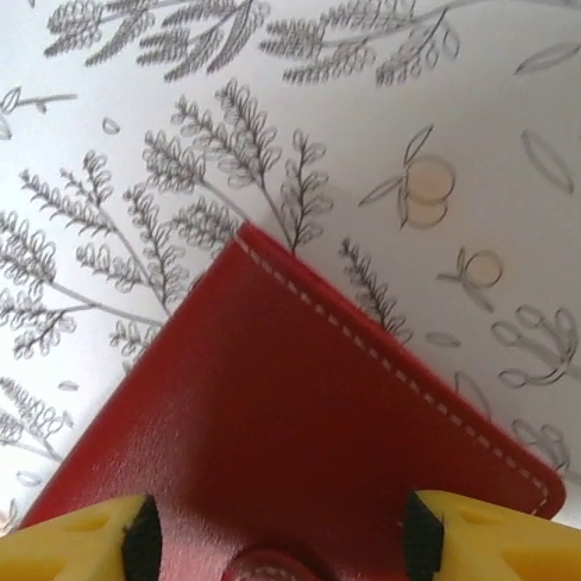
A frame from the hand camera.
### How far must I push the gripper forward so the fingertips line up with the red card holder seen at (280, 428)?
16 millimetres.

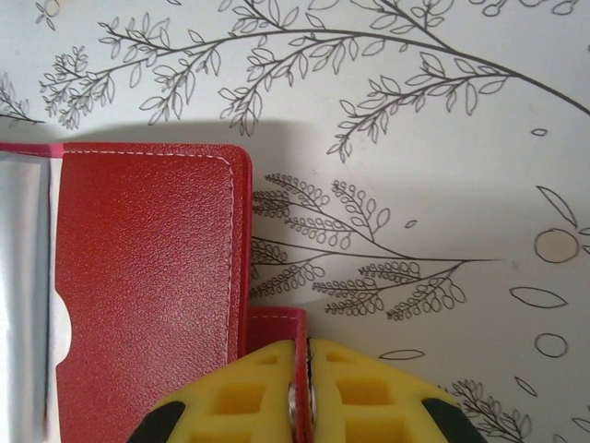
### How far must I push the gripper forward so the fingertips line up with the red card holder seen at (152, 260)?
13 millimetres.

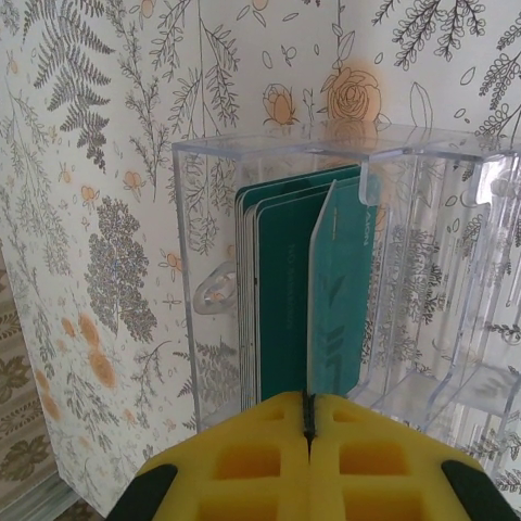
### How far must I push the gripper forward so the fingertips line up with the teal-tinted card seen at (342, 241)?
53 millimetres.

